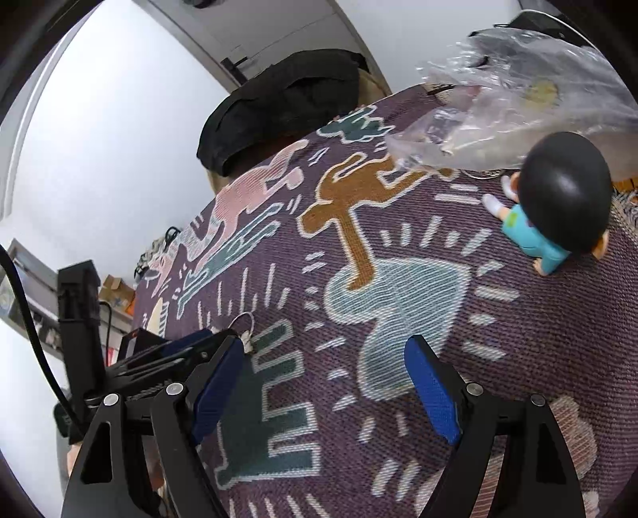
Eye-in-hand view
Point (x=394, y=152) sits 8 inches from the camera.
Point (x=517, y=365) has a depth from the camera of 4 inches.
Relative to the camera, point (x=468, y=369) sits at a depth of 5 inches.
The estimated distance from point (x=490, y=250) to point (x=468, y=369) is 3 inches.
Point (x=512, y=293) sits 5 inches from the camera.
